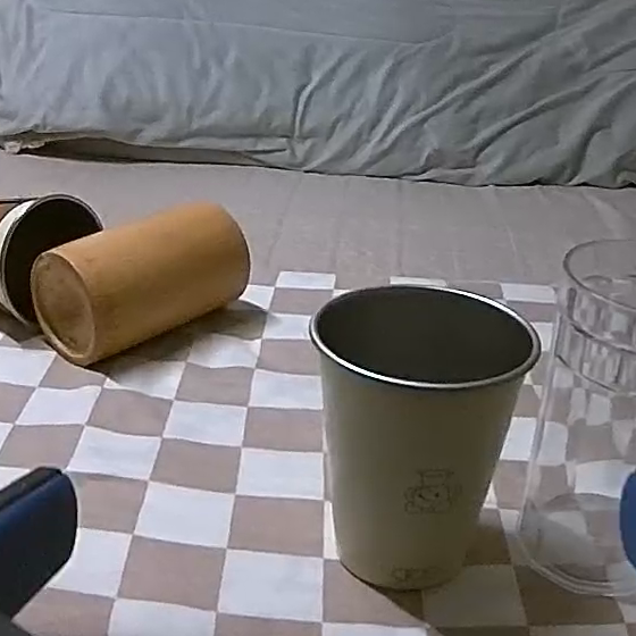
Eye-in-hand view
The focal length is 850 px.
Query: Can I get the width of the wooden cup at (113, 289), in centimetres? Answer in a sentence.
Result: A gripper closing on the wooden cup at (113, 289) needs an opening of about 6.4 centimetres.
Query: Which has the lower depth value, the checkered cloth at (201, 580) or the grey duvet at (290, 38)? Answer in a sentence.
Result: Looking at the checkered cloth at (201, 580) and the grey duvet at (290, 38), the camera sits closer to the checkered cloth.
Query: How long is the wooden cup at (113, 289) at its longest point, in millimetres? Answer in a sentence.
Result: Taking its longest dimension, the wooden cup at (113, 289) measures about 132 millimetres.
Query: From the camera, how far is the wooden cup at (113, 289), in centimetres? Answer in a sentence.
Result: The wooden cup at (113, 289) is at a depth of 44.1 centimetres.
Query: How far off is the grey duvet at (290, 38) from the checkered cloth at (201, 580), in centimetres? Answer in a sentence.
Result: The Euclidean distance from the checkered cloth at (201, 580) to the grey duvet at (290, 38) measures 93.2 centimetres.
